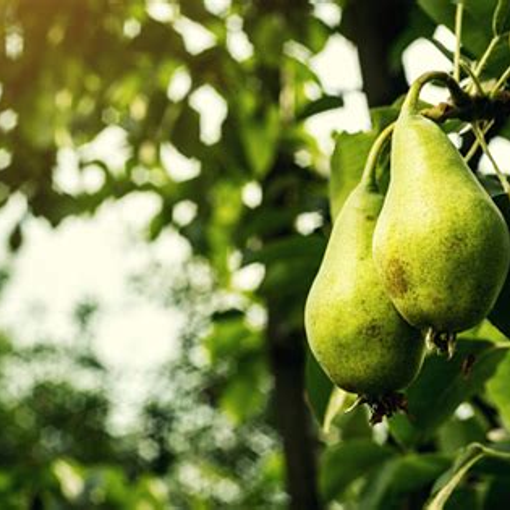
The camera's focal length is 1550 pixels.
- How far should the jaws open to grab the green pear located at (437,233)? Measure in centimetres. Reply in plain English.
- The breadth of the green pear located at (437,233) is about 4.9 cm.
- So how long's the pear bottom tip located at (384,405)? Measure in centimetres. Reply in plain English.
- Judging from the image, the pear bottom tip located at (384,405) is about 2.1 cm long.
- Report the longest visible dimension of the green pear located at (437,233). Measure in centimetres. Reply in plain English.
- End to end, the green pear located at (437,233) spans about 8.6 cm.
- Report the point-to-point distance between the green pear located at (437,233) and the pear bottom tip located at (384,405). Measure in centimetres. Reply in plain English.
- A string stretched from the green pear located at (437,233) to the pear bottom tip located at (384,405) would measure 10.0 cm.
